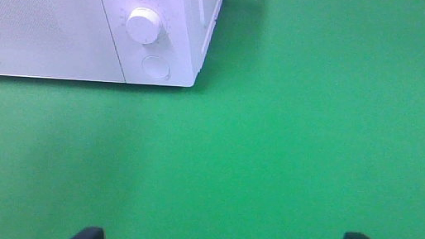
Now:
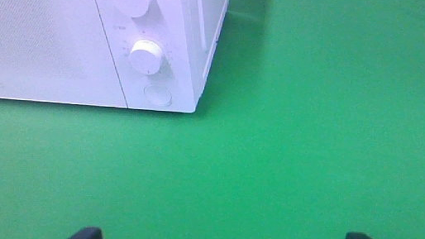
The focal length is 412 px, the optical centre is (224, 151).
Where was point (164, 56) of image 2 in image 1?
[162, 25]
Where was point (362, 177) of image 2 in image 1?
[363, 146]
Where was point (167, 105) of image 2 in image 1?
[166, 79]
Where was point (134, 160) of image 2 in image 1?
[132, 133]
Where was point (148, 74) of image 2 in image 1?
[146, 43]
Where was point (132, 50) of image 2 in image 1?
[129, 17]
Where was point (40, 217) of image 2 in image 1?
[37, 188]
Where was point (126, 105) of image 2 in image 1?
[124, 80]
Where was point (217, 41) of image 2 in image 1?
[215, 20]
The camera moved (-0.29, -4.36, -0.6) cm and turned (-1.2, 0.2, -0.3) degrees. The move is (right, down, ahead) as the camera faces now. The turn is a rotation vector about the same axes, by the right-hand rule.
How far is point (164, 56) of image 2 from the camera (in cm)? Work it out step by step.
Match in image 1: (162, 25)
Lens distortion: small
With the camera's turn undone = (162, 25) rotated by (1.2, -0.2, 0.3) degrees = (161, 15)
Disparity in y = 15 − 56 = -41 px
Pixels from centre = 15 − 151 = -136 px
Depth = (focal length × move down − pixels from centre × move ahead) ÷ disparity = (412 × (-4.36) − (-136) × (-0.6)) ÷ (-41) = (-1796.32 − 81.6) ÷ (-41) = -1877.92 ÷ (-41) = 45.8 cm
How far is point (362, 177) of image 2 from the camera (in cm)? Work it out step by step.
Match in image 1: (363, 146)
Lens distortion: small
With the camera's turn undone = (363, 146) rotated by (1.2, -0.2, 0.3) degrees = (362, 138)
Disparity in y = 138 − 177 = -39 px
Pixels from centre = 138 − 151 = -13 px
Depth = (focal length × move down − pixels from centre × move ahead) ÷ disparity = (412 × (-4.36) − (-13) × (-0.6)) ÷ (-39) = (-1796.32 − 7.8) ÷ (-39) = -1804.12 ÷ (-39) = 46.3 cm
